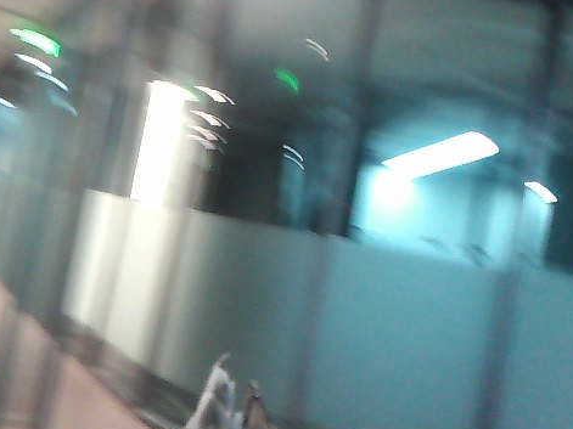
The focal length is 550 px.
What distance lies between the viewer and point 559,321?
241.9cm

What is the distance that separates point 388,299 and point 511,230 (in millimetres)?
968

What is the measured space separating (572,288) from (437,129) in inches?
45.77

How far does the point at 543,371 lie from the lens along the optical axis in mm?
2393

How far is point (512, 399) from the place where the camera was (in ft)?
7.80

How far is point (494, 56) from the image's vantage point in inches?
115.74

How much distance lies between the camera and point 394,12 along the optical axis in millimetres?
2671

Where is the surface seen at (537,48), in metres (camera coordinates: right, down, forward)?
(1.318, -0.878, 2.876)

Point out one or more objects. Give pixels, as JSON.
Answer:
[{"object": "frosted glass partition", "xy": [399, 343]}]

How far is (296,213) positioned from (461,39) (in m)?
1.25

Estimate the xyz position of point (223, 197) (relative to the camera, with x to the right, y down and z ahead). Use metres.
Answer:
(-0.339, -0.092, 2.956)

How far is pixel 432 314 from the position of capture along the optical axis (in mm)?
2384

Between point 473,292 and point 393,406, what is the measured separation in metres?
0.59

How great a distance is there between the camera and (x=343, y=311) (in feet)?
7.63

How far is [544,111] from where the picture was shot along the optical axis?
292.6 cm
